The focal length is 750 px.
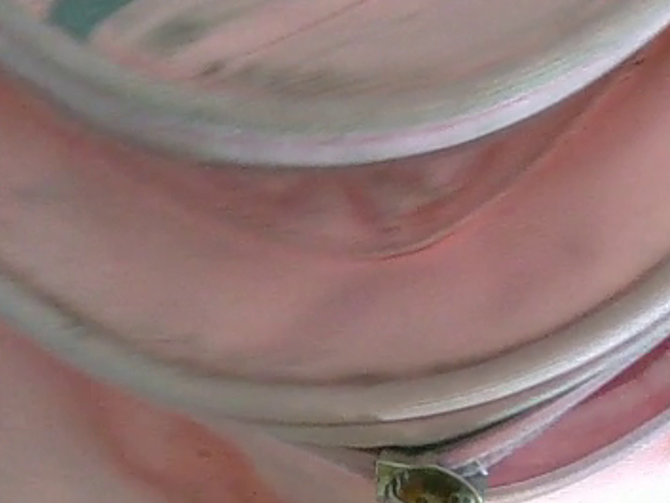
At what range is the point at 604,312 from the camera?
0.293 ft

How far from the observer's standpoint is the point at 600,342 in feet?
0.290

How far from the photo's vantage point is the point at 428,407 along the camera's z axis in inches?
3.49

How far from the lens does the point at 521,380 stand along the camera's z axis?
8.8 centimetres

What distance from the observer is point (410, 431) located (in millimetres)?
90

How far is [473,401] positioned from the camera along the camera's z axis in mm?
88

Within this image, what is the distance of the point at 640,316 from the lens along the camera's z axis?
89mm

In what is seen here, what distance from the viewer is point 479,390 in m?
0.088
